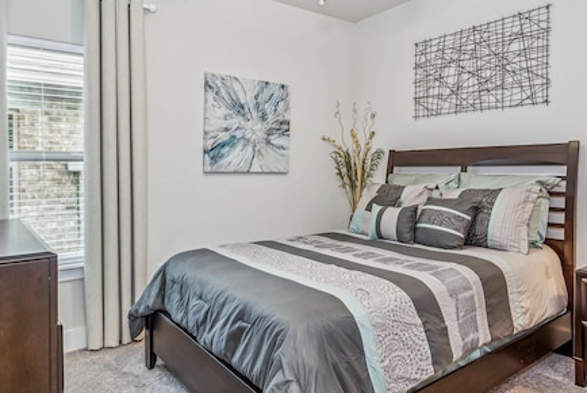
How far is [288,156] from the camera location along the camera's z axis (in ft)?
13.5

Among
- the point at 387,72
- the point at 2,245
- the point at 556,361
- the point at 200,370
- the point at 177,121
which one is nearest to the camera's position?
the point at 2,245

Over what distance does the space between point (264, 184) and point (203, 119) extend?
818mm

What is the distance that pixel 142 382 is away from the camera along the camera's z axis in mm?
2647

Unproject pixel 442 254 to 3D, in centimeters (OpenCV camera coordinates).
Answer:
(92, 35, 256)

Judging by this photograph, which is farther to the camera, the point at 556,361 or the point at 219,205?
the point at 219,205

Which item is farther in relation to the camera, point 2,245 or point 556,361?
point 556,361

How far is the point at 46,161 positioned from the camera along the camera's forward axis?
10.4ft

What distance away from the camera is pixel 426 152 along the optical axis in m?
3.68

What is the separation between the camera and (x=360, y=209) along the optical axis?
11.3 feet

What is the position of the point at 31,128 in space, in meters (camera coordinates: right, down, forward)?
(-1.80, -0.48, 3.09)

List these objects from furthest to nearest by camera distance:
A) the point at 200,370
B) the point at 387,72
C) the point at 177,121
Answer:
the point at 387,72
the point at 177,121
the point at 200,370

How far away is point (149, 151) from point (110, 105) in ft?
1.55

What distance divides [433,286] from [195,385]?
4.22 ft

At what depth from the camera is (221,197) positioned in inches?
148

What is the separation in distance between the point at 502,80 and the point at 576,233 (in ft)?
4.11

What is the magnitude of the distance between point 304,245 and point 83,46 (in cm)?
209

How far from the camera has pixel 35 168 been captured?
3130 mm

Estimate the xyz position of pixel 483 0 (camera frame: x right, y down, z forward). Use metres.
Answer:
(1.54, -1.58, 3.22)

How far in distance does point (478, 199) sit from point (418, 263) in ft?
2.67

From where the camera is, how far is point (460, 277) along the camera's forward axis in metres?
2.12

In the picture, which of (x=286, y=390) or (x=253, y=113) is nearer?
(x=286, y=390)

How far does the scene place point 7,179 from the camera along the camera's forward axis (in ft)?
9.34
